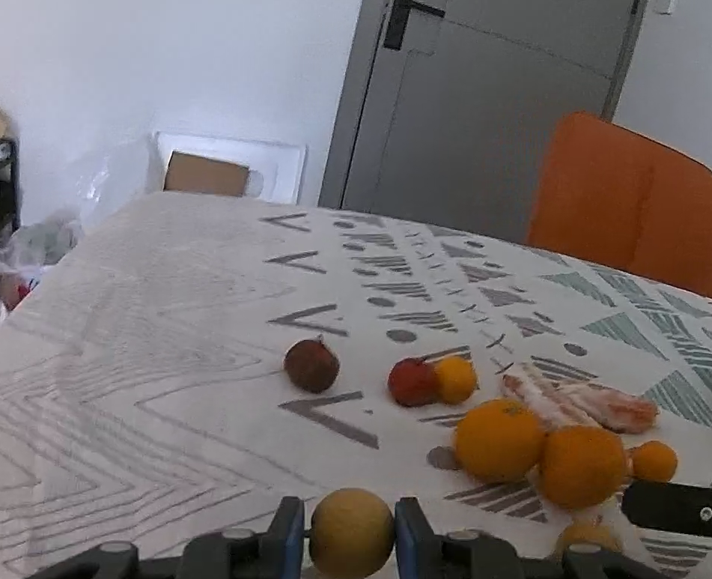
the orange chair near <636, 209> distance to camera (inches) ... 32.7
the dark red fruit near <311, 366> depth estimate (inches) ... 9.9
lens-to-pixel <74, 251> distance (inches) ... 13.7
depth to the patterned tablecloth near <119, 404> (inches) ... 8.7
range offset pixel <544, 383> behind the round yellow fruit near <351, 542> (inches) ... 6.6
depth reading for pixel <649, 409> (inches) ... 11.3
more distant of pixel <564, 400> / pixel <481, 77> ... pixel <481, 77>
